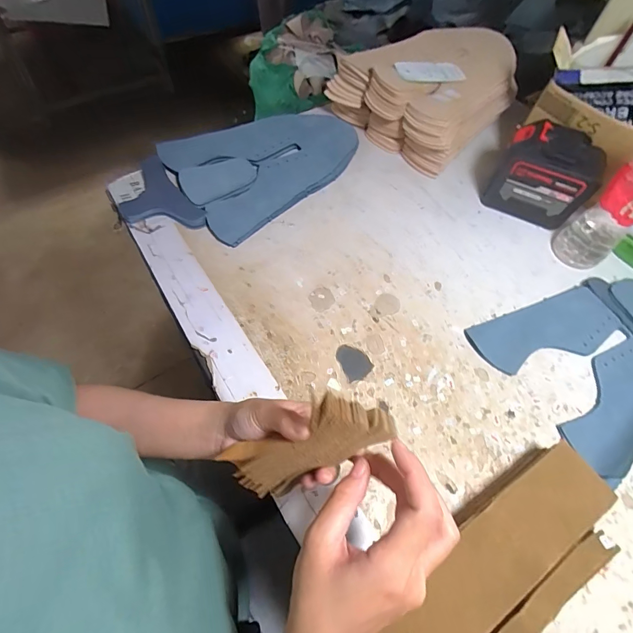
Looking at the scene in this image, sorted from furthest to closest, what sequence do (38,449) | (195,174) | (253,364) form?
(195,174) → (253,364) → (38,449)

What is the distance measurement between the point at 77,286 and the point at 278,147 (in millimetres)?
1421

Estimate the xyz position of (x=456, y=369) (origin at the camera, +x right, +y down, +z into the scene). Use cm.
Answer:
(15.4, 5.7, 43.2)

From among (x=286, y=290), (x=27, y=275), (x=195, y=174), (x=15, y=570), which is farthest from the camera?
(x=27, y=275)

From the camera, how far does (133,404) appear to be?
35.6cm

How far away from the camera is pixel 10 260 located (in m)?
1.592

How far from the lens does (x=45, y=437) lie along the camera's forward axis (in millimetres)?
215

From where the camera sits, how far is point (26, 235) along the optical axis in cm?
160.8

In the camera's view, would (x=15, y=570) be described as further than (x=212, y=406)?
No

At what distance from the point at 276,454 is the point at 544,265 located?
443mm

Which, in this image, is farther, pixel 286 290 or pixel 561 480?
pixel 286 290

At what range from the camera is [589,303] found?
0.486m

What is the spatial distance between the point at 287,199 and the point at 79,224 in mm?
1533

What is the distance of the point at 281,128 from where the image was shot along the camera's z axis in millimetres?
597

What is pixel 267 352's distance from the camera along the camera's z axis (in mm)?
420

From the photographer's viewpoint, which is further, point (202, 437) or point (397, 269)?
point (397, 269)

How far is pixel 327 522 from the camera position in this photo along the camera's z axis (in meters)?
0.234

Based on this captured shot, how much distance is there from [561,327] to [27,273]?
1976mm

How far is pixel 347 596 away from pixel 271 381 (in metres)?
0.223

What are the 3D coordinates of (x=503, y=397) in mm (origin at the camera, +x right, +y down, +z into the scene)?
(199, 85, 421)

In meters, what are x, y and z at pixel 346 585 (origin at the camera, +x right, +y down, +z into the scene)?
(0.015, 0.146, 0.209)

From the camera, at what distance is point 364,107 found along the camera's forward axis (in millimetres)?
597

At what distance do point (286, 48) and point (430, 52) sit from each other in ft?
2.287
